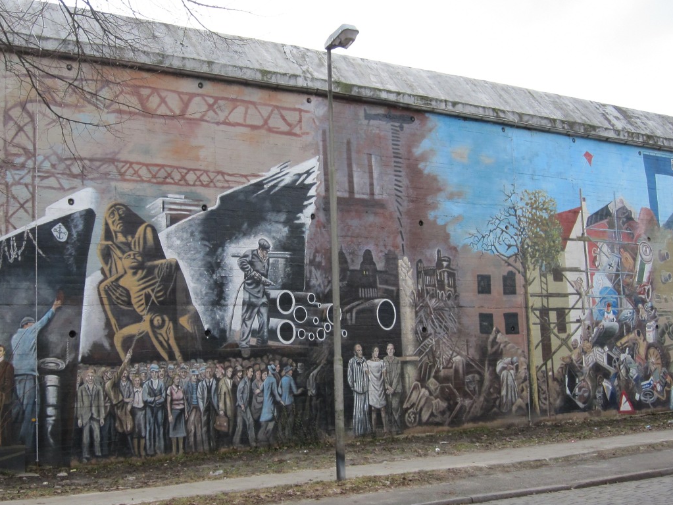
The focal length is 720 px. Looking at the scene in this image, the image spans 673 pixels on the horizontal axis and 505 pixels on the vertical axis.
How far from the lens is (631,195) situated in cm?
2257

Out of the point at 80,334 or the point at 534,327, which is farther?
the point at 534,327

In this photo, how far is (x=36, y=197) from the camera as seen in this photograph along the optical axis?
13.1 metres

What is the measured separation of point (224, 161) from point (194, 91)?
161cm

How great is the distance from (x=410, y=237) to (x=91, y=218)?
7719mm

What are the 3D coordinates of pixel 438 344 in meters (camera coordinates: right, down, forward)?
(2.48, 2.24, 17.84)

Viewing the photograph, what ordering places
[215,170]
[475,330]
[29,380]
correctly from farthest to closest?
[475,330] → [215,170] → [29,380]

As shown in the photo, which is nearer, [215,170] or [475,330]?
[215,170]

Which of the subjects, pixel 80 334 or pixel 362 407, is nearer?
pixel 80 334

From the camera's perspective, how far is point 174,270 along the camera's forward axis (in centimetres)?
1438

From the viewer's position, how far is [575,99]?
76.4 feet

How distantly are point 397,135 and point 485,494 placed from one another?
9.60 meters

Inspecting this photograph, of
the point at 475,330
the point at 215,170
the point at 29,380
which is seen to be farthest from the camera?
the point at 475,330

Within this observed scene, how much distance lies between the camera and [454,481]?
11.8m

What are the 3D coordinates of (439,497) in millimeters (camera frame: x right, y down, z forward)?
(1473, 3540, 10511)

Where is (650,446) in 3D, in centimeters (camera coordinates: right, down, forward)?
(657, 407, 1565)

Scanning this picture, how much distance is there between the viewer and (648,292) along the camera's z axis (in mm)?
22472

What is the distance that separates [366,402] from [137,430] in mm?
5415

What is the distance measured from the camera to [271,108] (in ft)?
52.8

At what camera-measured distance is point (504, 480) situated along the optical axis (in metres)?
11.9

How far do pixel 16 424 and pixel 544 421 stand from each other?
13.5 m

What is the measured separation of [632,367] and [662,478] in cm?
996

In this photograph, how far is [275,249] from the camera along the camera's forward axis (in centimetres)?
1567
